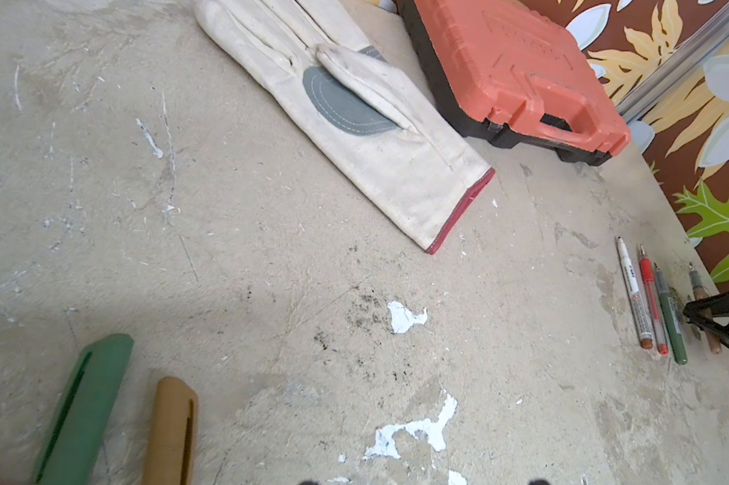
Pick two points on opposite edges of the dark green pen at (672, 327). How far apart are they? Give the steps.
True size: about 11.4 cm
Edges: (659, 267), (681, 364)
Size in the image = sqrt((681 - 659)^2 + (364 - 267)^2) = 99 px
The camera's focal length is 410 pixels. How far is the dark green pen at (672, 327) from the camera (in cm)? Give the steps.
Distance = focal length * true size / size in the image = 410 * 11.4 / 99 = 47.2 cm
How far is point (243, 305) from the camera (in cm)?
21.2
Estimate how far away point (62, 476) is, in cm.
14.4
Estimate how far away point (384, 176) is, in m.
0.30
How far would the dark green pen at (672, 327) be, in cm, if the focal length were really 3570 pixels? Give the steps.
Distance = focal length * true size / size in the image = 3570 * 11.4 / 99 = 411.1 cm
